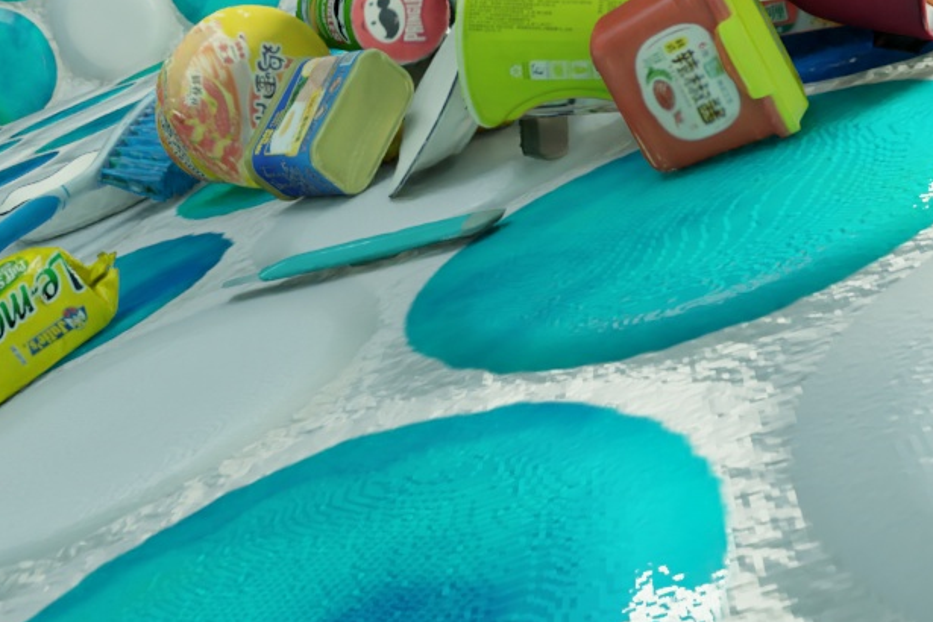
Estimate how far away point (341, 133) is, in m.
0.91
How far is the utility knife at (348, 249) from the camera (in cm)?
73.0
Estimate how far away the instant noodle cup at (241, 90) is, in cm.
108.0
